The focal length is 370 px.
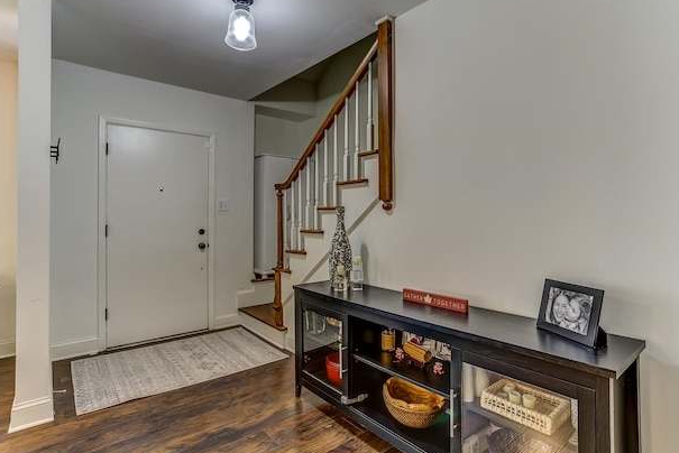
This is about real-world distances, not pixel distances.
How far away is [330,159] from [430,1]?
222 cm

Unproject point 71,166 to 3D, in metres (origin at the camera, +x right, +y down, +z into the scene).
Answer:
(-2.22, -0.50, 3.12)

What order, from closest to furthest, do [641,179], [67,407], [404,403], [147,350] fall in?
[641,179]
[404,403]
[67,407]
[147,350]

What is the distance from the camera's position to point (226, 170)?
12.8ft

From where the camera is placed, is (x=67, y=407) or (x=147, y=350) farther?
(x=147, y=350)

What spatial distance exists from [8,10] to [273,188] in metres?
2.48

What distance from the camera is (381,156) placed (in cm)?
234

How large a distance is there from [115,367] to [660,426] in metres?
3.32

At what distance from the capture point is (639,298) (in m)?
1.39

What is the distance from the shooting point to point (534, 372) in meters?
1.29

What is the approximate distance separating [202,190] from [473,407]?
3.15 m

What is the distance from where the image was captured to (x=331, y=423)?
213 cm

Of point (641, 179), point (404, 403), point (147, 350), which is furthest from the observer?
point (147, 350)

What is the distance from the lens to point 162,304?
11.7 ft

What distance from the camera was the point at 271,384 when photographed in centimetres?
262

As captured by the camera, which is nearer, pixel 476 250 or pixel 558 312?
pixel 558 312

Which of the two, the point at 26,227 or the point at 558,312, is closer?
the point at 558,312

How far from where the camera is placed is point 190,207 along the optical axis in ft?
12.1

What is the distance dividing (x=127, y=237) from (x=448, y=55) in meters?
3.03

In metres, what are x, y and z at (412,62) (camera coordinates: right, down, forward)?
(0.44, -0.99, 2.23)

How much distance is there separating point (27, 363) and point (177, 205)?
5.92 ft

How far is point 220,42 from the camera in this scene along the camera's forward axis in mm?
2654

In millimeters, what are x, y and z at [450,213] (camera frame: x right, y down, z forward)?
(611, -71, 2040)
